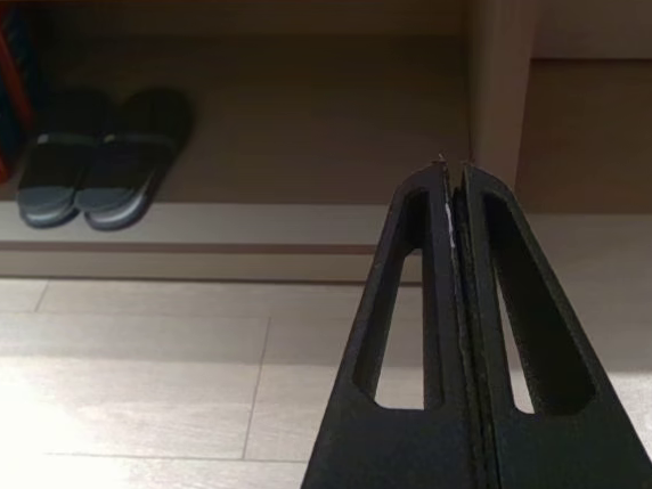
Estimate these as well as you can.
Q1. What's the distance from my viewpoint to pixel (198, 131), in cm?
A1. 111.1 cm

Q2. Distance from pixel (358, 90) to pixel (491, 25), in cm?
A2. 45.4 cm

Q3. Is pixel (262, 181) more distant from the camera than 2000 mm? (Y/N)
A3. N

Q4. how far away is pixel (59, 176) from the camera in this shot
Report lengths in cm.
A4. 101.0 cm

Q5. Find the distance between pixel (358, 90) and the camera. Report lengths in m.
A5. 1.146 m

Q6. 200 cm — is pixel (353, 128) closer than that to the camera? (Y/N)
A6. Y

